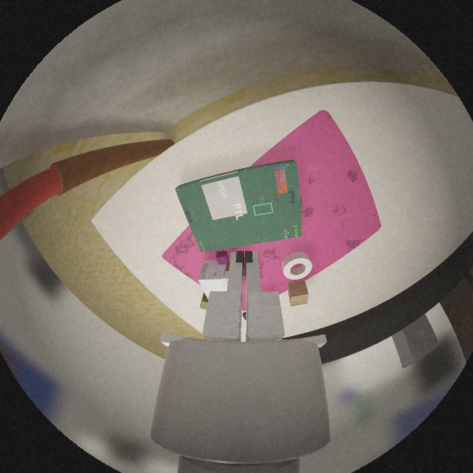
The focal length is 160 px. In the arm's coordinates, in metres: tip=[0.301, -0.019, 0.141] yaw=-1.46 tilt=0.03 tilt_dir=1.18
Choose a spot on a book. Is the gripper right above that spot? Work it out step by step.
Book: at (243, 206)
Spot straight below the gripper: (245, 209)
Offset right in the image ≈ -0.003 m
Offset up in the image ≈ 0.005 m
Image right, in the arm's axes = (cos(yaw), sin(yaw)) = (cos(-1.46), sin(-1.46)) = (0.111, -0.994)
Image up, in the arm's axes = (-sin(yaw), cos(yaw)) = (0.994, 0.111)
Move = offset right × image right + offset up × image up = -0.003 × (0.111, -0.994) + 0.005 × (0.994, 0.111) = (0.005, 0.004) m
Target = tip + move = (0.301, -0.019) + (0.005, 0.004) = (0.306, -0.015) m
Length of the move = √(0.005² + 0.004²) = 0.006 m
Lined up (within 0.02 m)? 0.006 < 0.02, so yes
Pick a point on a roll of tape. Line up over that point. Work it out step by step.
Roll of tape: at (299, 270)
Spot straight below the gripper: (245, 209)
Offset right in the image ≈ 0.111 m
Offset up in the image ≈ -0.135 m
Image right, in the arm's axes = (cos(yaw), sin(yaw)) = (cos(-1.46), sin(-1.46)) = (0.111, -0.994)
Image up, in the arm's axes = (-sin(yaw), cos(yaw)) = (0.994, 0.111)
Move = offset right × image right + offset up × image up = 0.111 × (0.111, -0.994) + (-0.135) × (0.994, 0.111) = (-0.122, -0.125) m
Target = tip + move = (0.301, -0.019) + (-0.122, -0.125) = (0.179, -0.144) m
Length of the move = √((-0.122)² + (-0.125)²) = 0.175 m
Lined up before moving (within 0.02 m)? 0.175 ≥ 0.02, so no
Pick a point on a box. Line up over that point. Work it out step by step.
Box: at (214, 277)
Spot straight below the gripper: (245, 209)
Offset right in the image ≈ -0.054 m
Offset up in the image ≈ -0.115 m
Image right, in the arm's axes = (cos(yaw), sin(yaw)) = (cos(-1.46), sin(-1.46)) = (0.111, -0.994)
Image up, in the arm's axes = (-sin(yaw), cos(yaw)) = (0.994, 0.111)
Move = offset right × image right + offset up × image up = -0.054 × (0.111, -0.994) + (-0.115) × (0.994, 0.111) = (-0.120, 0.041) m
Target = tip + move = (0.301, -0.019) + (-0.120, 0.041) = (0.181, 0.022) m
Length of the move = √((-0.120)² + 0.041²) = 0.127 m
Lined up before moving (within 0.02 m)? 0.127 ≥ 0.02, so no
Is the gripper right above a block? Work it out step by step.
Block: at (297, 293)
Spot straight below the gripper: (245, 209)
Offset right in the image ≈ 0.113 m
Offset up in the image ≈ -0.181 m
Image right, in the arm's axes = (cos(yaw), sin(yaw)) = (cos(-1.46), sin(-1.46)) = (0.111, -0.994)
Image up, in the arm's axes = (-sin(yaw), cos(yaw)) = (0.994, 0.111)
Move = offset right × image right + offset up × image up = 0.113 × (0.111, -0.994) + (-0.181) × (0.994, 0.111) = (-0.167, -0.132) m
Target = tip + move = (0.301, -0.019) + (-0.167, -0.132) = (0.134, -0.151) m
Length of the move = √((-0.167)² + (-0.132)²) = 0.213 m
Lined up (within 0.02 m)? 0.213 ≥ 0.02, so no
